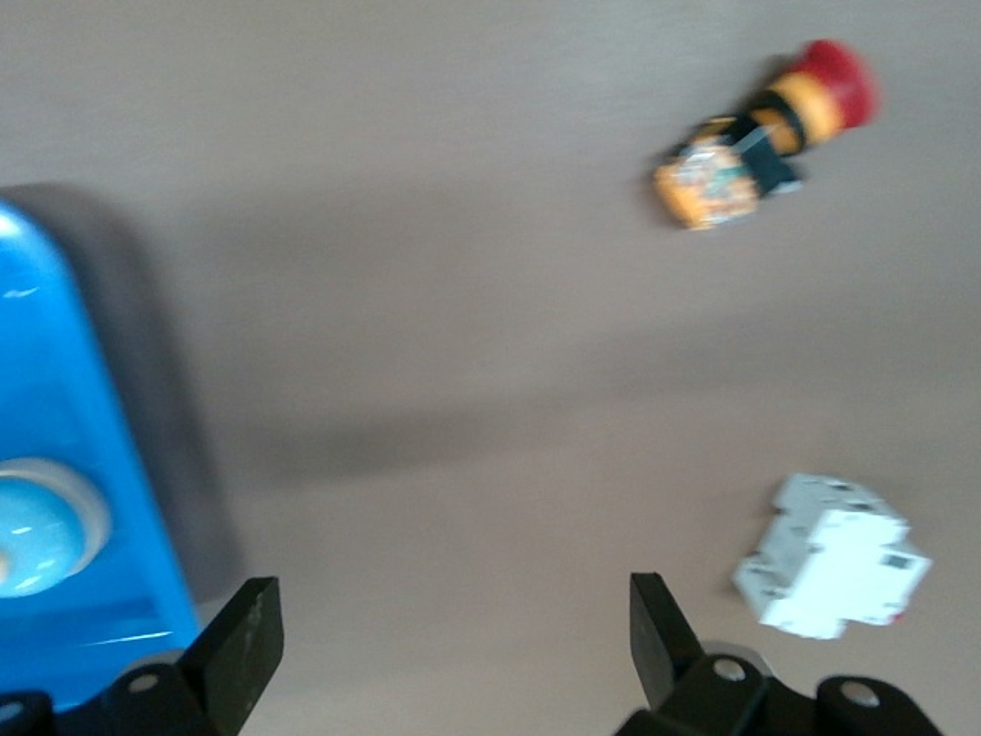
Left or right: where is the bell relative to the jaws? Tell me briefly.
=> The bell? left.
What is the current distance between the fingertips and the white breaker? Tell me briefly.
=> About 22 cm from the white breaker.
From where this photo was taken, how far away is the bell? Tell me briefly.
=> About 26 cm.
